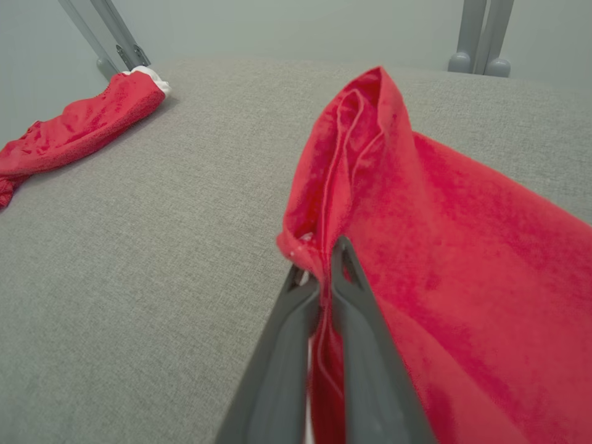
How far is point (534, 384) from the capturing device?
12.4 cm

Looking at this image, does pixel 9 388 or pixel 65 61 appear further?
pixel 65 61

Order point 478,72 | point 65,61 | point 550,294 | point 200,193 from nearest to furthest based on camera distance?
point 550,294 < point 200,193 < point 478,72 < point 65,61

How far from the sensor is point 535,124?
238mm

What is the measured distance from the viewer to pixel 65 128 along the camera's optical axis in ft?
1.243

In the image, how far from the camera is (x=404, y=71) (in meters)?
0.347

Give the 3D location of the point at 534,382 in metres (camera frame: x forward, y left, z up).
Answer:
(0.124, -0.105, -0.070)

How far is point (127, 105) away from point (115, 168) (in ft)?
0.278

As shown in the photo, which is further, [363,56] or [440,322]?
[363,56]

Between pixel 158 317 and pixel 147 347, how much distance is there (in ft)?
0.065

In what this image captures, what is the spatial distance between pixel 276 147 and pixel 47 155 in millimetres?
271

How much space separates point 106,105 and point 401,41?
1.785ft

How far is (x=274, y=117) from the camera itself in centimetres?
32.1

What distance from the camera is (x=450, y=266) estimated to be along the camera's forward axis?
164 mm

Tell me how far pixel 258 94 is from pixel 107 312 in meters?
0.271

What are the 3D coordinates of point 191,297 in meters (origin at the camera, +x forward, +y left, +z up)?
(0.220, 0.073, -0.054)

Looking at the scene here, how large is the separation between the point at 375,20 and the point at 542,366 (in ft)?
2.164

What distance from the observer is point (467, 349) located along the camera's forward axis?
0.143m

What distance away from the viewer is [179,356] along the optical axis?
0.200 metres

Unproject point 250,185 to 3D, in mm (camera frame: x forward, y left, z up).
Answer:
(267, 39, 31)

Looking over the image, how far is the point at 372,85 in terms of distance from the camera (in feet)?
0.420

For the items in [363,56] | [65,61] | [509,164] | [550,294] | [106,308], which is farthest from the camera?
[65,61]

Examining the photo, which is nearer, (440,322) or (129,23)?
(440,322)
